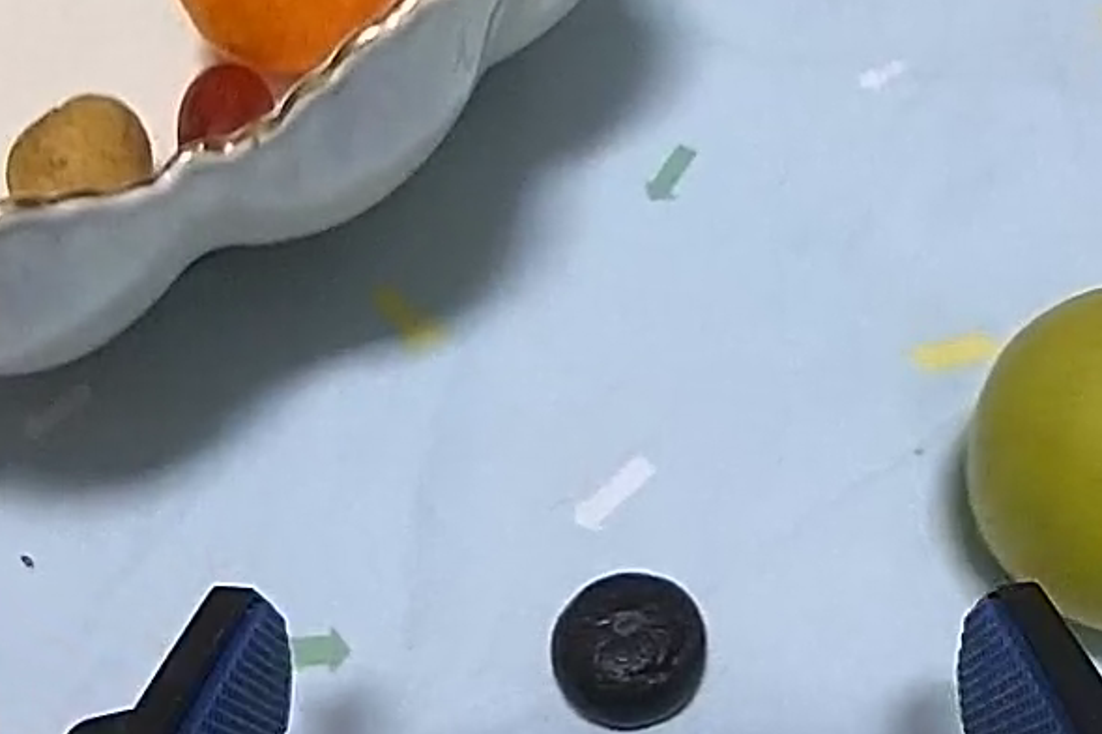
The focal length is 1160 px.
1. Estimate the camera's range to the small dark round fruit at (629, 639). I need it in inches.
6
